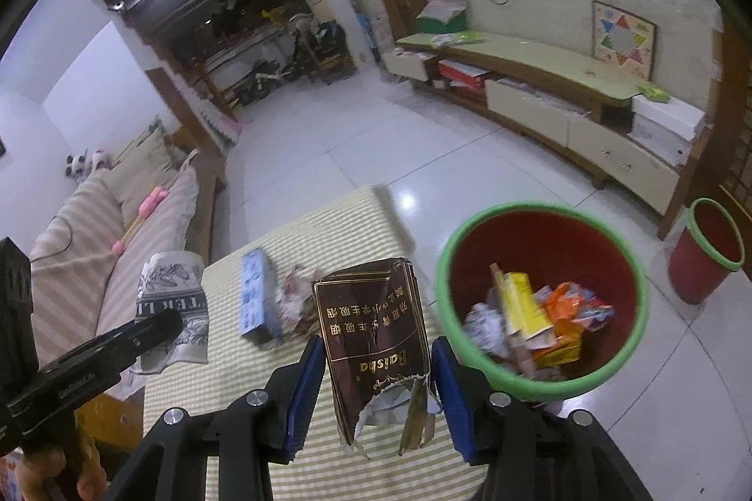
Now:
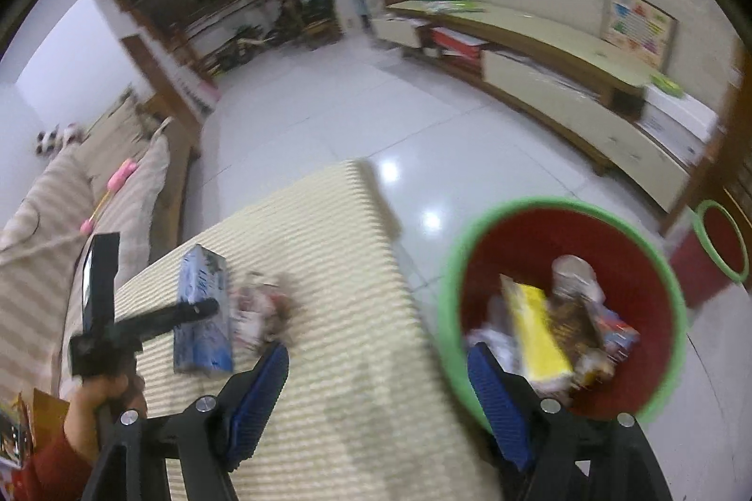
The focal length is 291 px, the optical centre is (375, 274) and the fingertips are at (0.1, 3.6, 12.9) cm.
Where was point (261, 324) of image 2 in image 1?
[303, 304]
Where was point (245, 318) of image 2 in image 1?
[291, 300]
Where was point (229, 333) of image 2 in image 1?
[279, 312]
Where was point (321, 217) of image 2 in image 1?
[346, 231]
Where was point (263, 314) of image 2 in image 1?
[305, 297]
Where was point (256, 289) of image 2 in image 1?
[299, 279]
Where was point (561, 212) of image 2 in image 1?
[541, 213]
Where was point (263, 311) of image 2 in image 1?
[304, 295]
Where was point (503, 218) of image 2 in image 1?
[489, 220]
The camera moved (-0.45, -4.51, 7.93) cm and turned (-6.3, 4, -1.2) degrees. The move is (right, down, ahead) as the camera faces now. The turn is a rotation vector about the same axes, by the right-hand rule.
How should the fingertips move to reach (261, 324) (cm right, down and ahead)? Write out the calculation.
Same point in image 1: (303, 304)
Lens distortion: small
Without the rotation = (303, 304) rotated by (6.3, -4, 1.2) degrees = (281, 270)
Disparity in y = 270 - 324 = -54 px
Pixels from centre = 270 - 274 = -4 px
Depth = (focal length · move down - pixels from centre · move ahead) / disparity = (291 · (-4.51) - (-4) · 7.93) / (-54) = (-1312.41 - (-31.72)) / (-54) = -1280.69 / (-54) = 23.7 cm
Right of the camera ≈ -10.0 cm
Down from the camera ≈ 4.4 cm
Offset = (right, down, depth) - fingertips = (-10.0, 4.4, 23.7) - (0.1, 3.6, 12.9) = (-10.1, 0.8, 10.8) cm
Between the fingers? no
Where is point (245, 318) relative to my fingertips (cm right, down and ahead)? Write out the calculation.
Same point in image 1: (291, 300)
Lens distortion: small
Without the rotation = (291, 300) rotated by (6.3, -4, 1.2) degrees = (269, 266)
Disparity in y = 266 - 318 = -52 px
Pixels from centre = 266 - 274 = -8 px
Depth = (focal length · move down - pixels from centre · move ahead) / disparity = (291 · (-4.51) - (-8) · 7.93) / (-52) = (-1312.41 - (-63.44)) / (-52) = -1248.97 / (-52) = 24.0 cm
Right of the camera ≈ -11.7 cm
Down from the camera ≈ 4.0 cm
Offset = (right, down, depth) - fingertips = (-11.7, 4.0, 24.0) - (0.1, 3.6, 12.9) = (-11.8, 0.4, 11.1) cm
Between the fingers? no
